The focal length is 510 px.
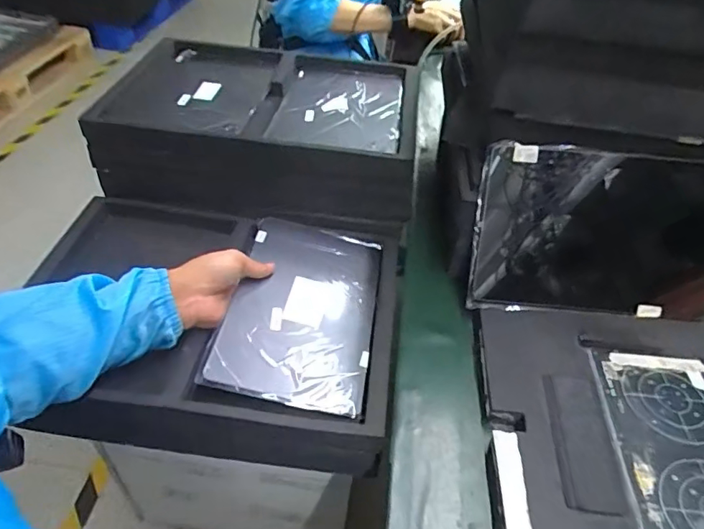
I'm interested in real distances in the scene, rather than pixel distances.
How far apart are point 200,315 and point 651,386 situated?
1.468 ft

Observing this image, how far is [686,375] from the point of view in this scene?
499mm

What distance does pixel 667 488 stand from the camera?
1.377 ft

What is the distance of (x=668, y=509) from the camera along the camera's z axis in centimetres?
40.7

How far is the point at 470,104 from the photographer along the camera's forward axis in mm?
591

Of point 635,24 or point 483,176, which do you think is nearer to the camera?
point 635,24

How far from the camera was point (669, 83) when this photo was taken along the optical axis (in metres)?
0.470

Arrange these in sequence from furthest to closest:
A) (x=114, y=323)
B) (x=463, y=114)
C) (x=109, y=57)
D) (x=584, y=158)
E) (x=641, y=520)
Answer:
(x=109, y=57) → (x=463, y=114) → (x=584, y=158) → (x=114, y=323) → (x=641, y=520)

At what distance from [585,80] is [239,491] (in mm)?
752

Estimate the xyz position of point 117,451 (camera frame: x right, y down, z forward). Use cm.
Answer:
(-34.5, 27.4, 74.8)

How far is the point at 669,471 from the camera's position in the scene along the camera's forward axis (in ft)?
1.411

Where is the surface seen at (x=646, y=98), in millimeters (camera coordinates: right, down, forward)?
(281, -158, 484)

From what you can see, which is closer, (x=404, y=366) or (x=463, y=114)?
(x=404, y=366)

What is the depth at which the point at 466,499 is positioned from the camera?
1.423ft

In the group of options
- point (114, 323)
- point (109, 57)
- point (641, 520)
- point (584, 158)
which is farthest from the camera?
point (109, 57)

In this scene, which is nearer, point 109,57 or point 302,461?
point 302,461

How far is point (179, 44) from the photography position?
707mm

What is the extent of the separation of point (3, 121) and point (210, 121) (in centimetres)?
113.8

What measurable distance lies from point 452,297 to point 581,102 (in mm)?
237

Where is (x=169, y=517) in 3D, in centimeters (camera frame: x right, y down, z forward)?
(-33.7, 46.9, 94.1)

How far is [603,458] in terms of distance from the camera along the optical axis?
437 mm

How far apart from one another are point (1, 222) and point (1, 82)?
0.363 metres

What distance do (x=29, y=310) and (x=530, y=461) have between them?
0.449 metres
